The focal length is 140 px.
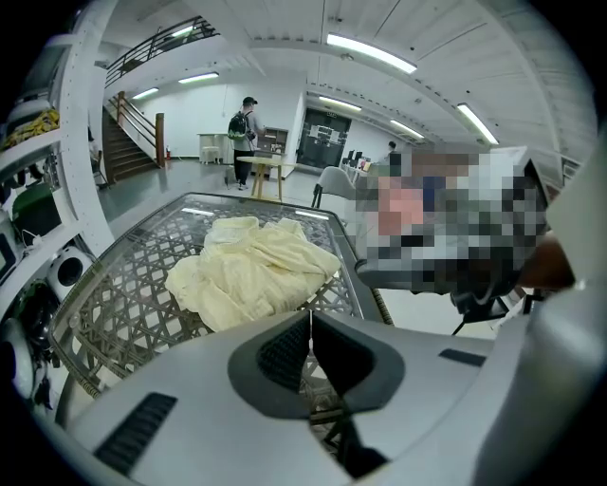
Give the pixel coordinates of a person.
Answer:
(252,127)

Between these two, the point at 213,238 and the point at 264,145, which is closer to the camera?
the point at 213,238

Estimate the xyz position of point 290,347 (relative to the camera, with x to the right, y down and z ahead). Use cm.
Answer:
(-1.0, 6.8, 7.9)

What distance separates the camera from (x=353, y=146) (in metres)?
4.908

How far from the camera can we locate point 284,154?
128.07 inches

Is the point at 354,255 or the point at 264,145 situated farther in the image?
the point at 264,145

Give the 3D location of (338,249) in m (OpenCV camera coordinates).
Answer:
(0.089, 0.020, 0.388)

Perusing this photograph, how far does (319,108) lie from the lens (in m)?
4.116

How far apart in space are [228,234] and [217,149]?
3997mm

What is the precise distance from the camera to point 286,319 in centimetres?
9.2

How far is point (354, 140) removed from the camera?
4.792 m

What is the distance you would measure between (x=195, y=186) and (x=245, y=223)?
2.597 m

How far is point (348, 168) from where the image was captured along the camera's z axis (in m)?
4.354

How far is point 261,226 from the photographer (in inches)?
15.86

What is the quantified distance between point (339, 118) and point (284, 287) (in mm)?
6607

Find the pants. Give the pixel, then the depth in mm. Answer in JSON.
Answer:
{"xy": [251, 274], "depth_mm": 180}

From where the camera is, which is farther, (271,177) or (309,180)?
(309,180)

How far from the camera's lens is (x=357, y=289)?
0.280 meters

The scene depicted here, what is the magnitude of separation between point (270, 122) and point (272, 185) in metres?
1.650
